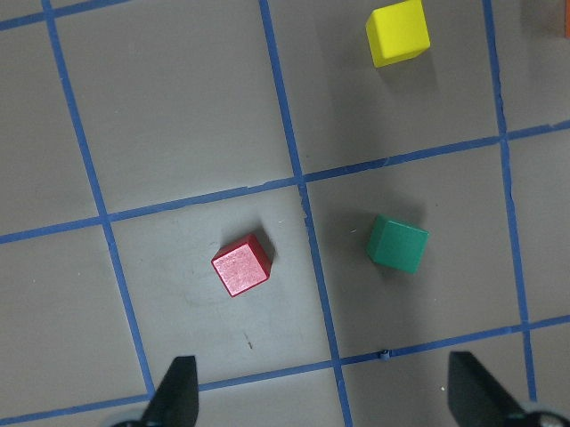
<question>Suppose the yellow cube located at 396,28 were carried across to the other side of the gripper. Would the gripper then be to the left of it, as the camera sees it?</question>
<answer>no</answer>
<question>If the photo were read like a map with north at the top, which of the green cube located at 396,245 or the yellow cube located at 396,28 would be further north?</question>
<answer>the yellow cube</answer>
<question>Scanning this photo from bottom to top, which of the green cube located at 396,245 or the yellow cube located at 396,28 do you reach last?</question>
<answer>the yellow cube</answer>
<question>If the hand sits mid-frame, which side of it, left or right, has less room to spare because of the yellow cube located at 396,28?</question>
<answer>right</answer>
